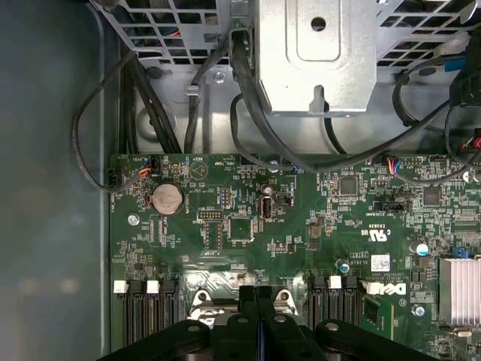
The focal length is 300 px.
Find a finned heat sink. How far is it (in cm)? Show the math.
Pixel: (460, 289)
Edges: (459, 259), (459, 325)
Span in the image = 325 - 259 = 66 px
True span ~ 4.5 cm
Depth = focal length * true span / span in the image = 300 * 4.5 / 66 = 20.5 cm
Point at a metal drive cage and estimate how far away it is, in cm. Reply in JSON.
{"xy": [316, 53], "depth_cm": 12.1}
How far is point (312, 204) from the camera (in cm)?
20.3
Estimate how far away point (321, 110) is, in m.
0.126
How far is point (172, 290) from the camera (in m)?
0.190
